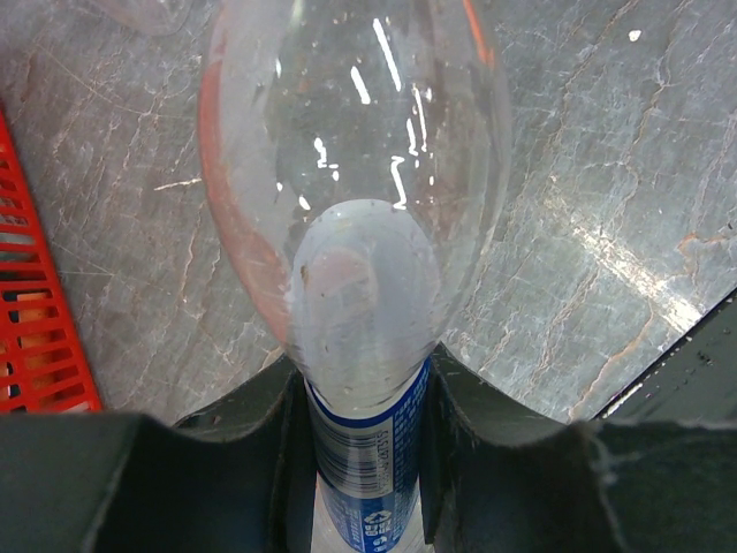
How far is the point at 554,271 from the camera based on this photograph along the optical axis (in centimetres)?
28.8

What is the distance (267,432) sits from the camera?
72 millimetres

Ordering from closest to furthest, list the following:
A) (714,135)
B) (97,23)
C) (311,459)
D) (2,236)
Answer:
1. (311,459)
2. (714,135)
3. (2,236)
4. (97,23)

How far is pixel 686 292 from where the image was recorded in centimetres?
27.4

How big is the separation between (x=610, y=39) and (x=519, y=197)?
111mm

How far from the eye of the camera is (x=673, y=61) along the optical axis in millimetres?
272

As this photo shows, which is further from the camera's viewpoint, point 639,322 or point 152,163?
point 152,163

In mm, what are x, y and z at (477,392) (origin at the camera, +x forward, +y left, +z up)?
(94, -21, -24)

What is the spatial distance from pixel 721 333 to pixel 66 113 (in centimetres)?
48.9

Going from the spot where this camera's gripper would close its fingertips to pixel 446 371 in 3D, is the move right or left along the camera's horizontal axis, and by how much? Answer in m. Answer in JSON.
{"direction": "right", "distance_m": 0.019}

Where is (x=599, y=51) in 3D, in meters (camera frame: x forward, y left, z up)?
(0.279, -0.140, 0.142)

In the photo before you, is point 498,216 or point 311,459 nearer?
point 311,459

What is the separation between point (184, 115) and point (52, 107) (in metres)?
0.117

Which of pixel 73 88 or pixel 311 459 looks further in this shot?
pixel 73 88

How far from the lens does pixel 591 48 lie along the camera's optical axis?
0.280m

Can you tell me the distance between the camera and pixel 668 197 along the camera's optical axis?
0.900ft

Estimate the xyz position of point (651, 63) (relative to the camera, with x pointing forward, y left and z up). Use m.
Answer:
(0.274, -0.169, 0.131)

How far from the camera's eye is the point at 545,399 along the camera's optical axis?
0.291m

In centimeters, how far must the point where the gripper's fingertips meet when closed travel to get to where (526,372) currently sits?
18.0

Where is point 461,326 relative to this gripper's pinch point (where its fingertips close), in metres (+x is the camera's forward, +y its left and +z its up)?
(0.150, -0.059, -0.013)

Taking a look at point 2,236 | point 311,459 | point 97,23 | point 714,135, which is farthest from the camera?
point 97,23

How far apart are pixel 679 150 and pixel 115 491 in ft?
1.079

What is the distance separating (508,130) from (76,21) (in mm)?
341

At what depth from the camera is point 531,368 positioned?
0.958ft

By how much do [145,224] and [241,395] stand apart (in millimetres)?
299

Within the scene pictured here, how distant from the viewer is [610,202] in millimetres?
280

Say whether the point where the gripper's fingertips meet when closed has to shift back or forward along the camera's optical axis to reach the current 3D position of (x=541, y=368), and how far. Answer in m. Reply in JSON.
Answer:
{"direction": "forward", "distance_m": 0.142}
